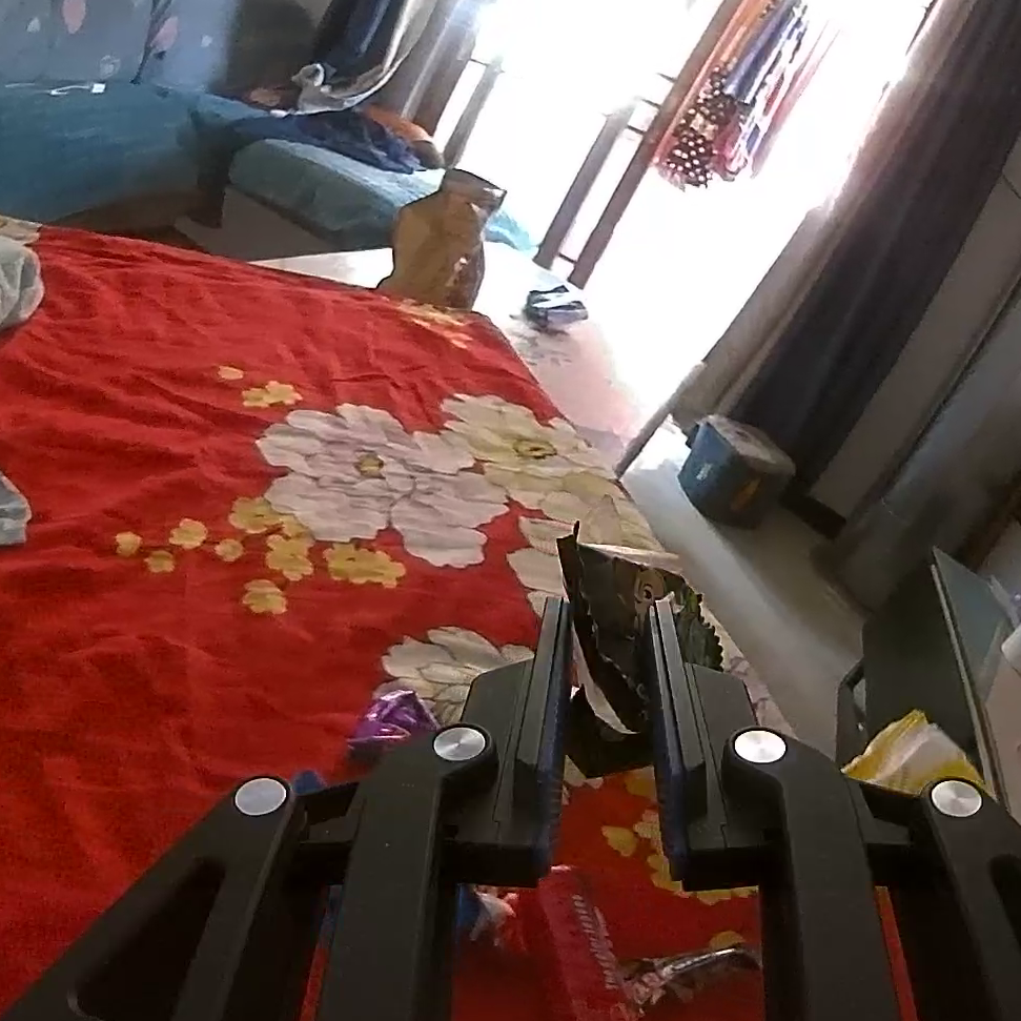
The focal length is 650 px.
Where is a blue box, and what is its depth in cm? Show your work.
Pixel: (735, 469)
Endpoints: (689, 449), (778, 500)
Size in pixels = sqrt((778 - 689)^2 + (500 - 449)^2) = 103 px
Actual size: about 33.1 cm
Distance = focal length * actual size / size in pixels = 650 * 33.1 / 103 = 208.9 cm
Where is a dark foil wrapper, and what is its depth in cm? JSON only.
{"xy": [624, 612], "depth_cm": 12.6}
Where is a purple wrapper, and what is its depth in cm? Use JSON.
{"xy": [393, 712], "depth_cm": 24.8}
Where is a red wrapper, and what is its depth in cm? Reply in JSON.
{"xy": [593, 947], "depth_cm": 17.7}
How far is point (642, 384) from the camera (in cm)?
138.2
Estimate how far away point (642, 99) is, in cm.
229.6
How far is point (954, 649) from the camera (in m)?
1.025
